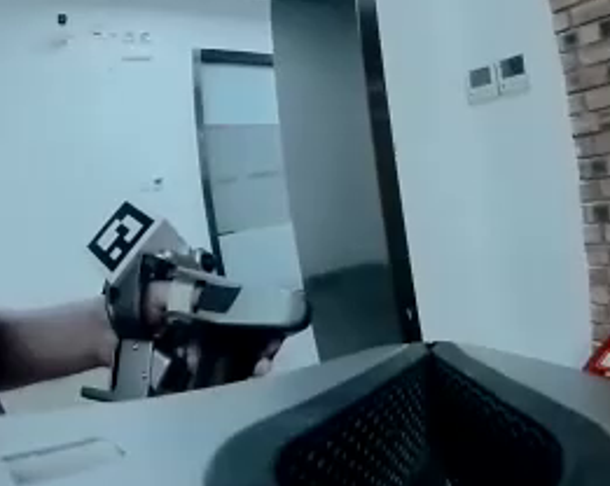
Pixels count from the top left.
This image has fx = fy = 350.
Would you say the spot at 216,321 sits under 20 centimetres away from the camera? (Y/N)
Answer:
N.
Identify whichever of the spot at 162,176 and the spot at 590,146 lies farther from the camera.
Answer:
The more distant is the spot at 162,176.
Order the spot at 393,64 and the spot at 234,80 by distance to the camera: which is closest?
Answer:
Going with the spot at 393,64.
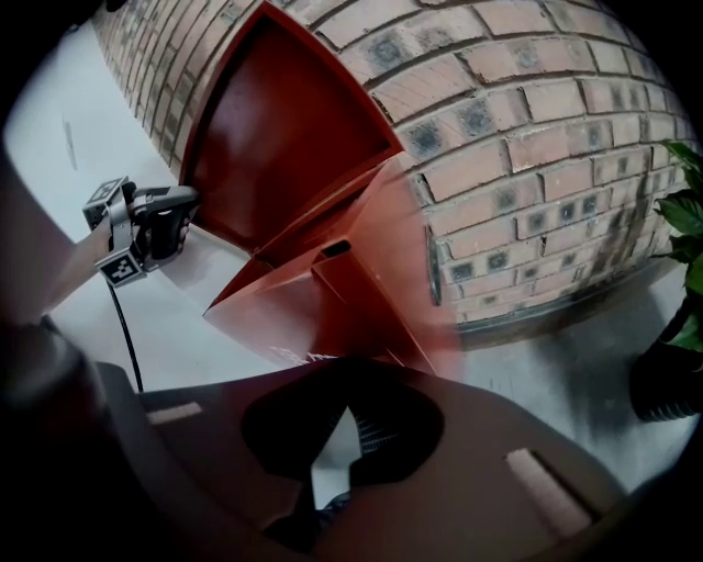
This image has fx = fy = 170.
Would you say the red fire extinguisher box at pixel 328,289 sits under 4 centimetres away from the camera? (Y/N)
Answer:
N.
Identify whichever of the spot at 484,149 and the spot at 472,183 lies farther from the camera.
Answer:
The more distant is the spot at 472,183.
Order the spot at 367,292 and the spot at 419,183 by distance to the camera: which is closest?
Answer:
Going with the spot at 367,292.
